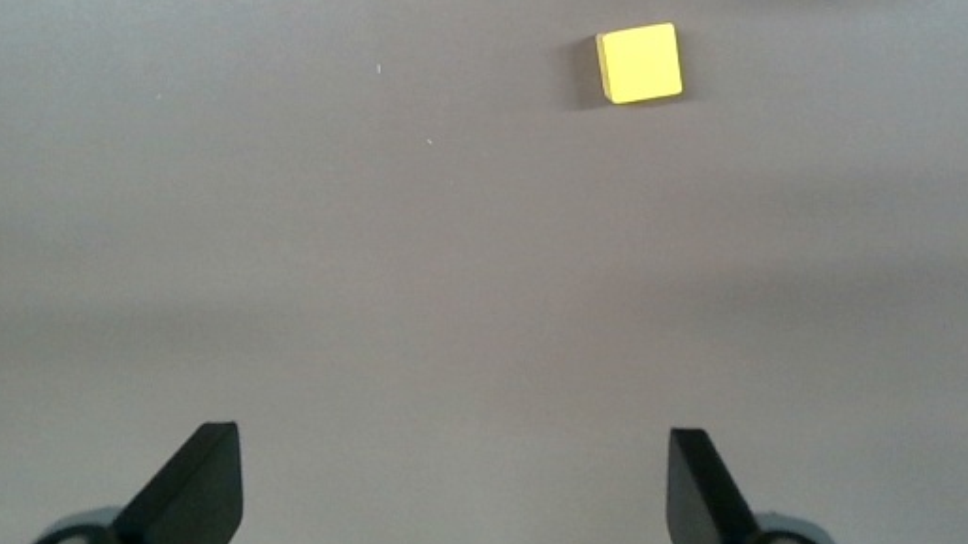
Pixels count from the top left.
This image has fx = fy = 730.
(1) You're trying to reach the yellow block. Move left or right? Use a full sentence.
Solution: To bring the tool in line with the yellow block, nudge it right.
(2) Still short of the yellow block after the jaws advance 20 in straight ahead?
Solution: No.
(3) To have my jaws aim straight at the yellow block, which way in my camera view: up or down? Use a full sentence.
Solution: In my own camera frame, to point at the yellow block I have to go up.
